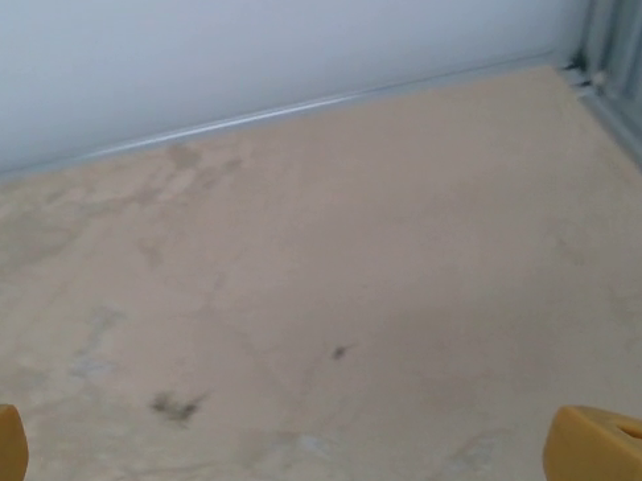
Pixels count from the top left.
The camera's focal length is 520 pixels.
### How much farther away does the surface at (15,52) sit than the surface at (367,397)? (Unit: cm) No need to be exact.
Around 20 cm deeper.

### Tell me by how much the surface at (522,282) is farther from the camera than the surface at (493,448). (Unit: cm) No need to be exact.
The surface at (522,282) is 6 cm farther back.

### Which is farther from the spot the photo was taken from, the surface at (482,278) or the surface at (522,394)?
The surface at (482,278) is more distant.

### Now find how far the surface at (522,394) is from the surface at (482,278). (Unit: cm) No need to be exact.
Just about 8 cm.

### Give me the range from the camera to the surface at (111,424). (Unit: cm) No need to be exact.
It's 29 cm away.

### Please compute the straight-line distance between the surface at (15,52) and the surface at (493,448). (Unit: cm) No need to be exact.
approx 53 cm

